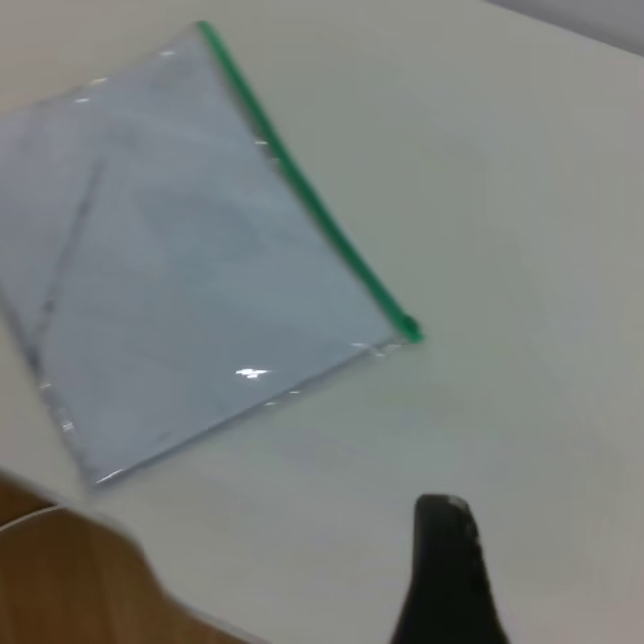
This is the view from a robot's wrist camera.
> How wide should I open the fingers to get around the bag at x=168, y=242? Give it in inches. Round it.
About 9 inches
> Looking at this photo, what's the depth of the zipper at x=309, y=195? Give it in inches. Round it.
About 24 inches
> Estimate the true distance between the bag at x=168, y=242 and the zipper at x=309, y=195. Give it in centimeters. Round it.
About 11 centimeters
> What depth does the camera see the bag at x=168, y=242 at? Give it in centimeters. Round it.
About 57 centimeters
